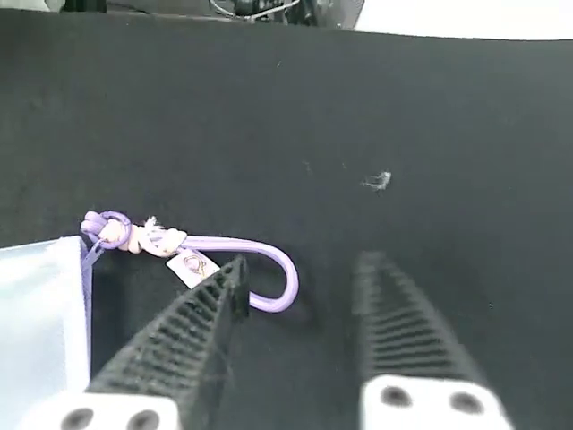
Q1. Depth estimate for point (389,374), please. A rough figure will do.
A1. 9 cm.

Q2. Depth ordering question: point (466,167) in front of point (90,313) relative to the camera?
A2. No.

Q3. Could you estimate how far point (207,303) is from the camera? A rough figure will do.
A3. 11 cm.

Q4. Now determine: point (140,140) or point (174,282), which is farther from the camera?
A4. Point (140,140).

